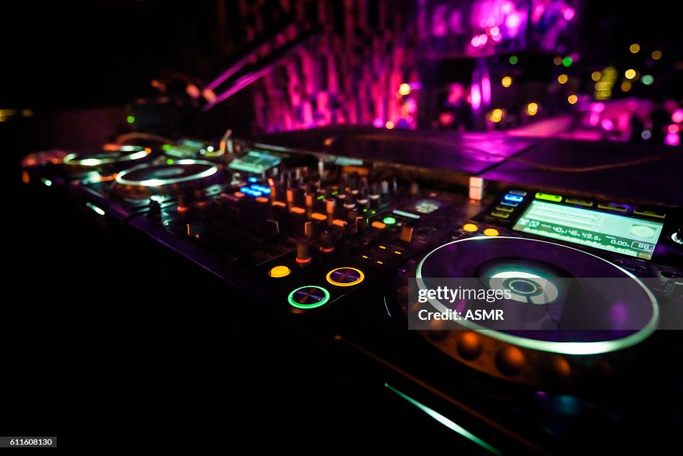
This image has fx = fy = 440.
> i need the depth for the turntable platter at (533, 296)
Looks like 33.1 centimeters.
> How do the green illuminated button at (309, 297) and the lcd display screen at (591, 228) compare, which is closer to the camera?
Looks like the green illuminated button.
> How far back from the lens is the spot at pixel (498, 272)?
It's 37.0 centimeters away.
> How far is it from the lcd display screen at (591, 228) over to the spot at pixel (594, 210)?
They're about 2.7 centimeters apart.
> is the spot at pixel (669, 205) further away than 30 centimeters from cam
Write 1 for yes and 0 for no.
1
